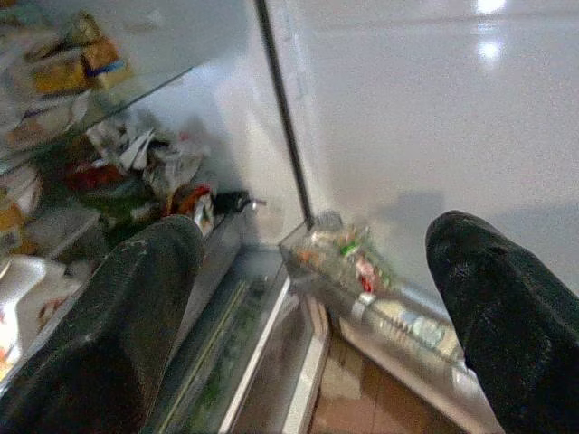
- the point at x=261, y=355 depth value: 60 cm
- depth to the point at x=161, y=419: 53 cm
- camera range to the point at x=169, y=276: 8 cm
- the point at x=392, y=350 vs the point at x=257, y=172 nearer camera: the point at x=392, y=350
- the point at x=257, y=231 / the point at x=122, y=247 distance: 70 cm
- the point at x=122, y=247 distance from viewpoint: 8 cm
- 3D distance between the point at x=392, y=350 and the point at x=169, y=276: 48 cm
- lens-to-point at x=257, y=231 distance: 78 cm
